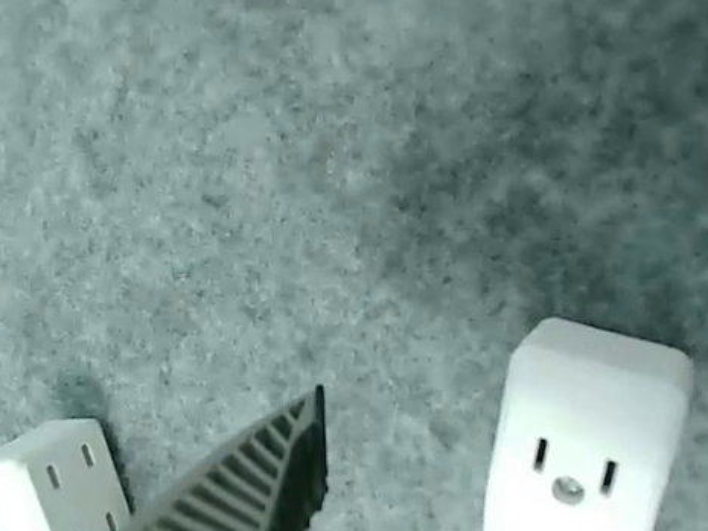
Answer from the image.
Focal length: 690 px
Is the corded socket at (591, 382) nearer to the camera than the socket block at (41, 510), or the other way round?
The corded socket.
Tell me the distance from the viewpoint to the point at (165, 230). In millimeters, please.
184 mm.
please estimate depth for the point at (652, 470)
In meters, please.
0.11 m.
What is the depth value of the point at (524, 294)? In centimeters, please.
14 cm.
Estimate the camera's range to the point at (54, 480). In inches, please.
7 in.
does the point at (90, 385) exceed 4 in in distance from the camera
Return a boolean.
True
